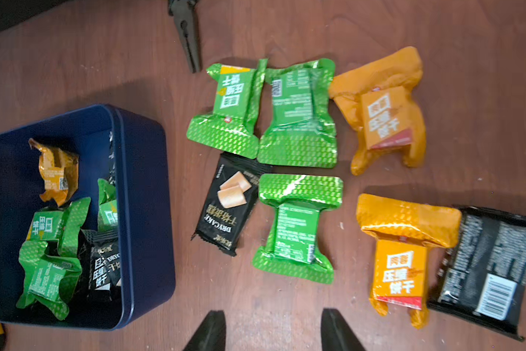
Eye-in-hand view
Q: Suppose the robot picks up the green packet at x=300, y=196, then the black packet at x=485, y=270. Which way does its hand move between the picks, left or right?
A: right
Q: Would the left-right distance between the green packet at x=300, y=196 and the black packet at x=485, y=270 start shrinking if the green packet at x=300, y=196 rolled toward the left of the picture?
A: no
